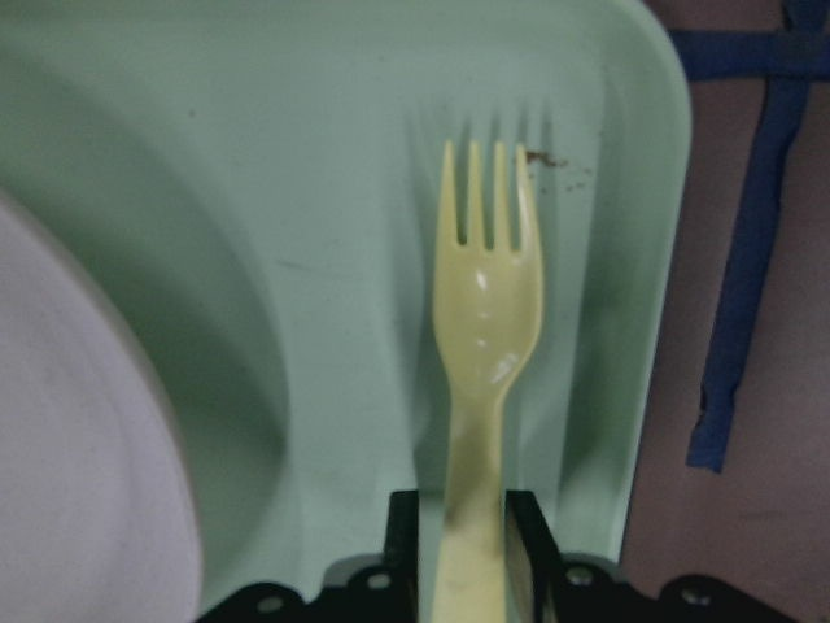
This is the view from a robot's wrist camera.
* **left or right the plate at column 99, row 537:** Left.
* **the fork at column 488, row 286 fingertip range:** 69 mm.
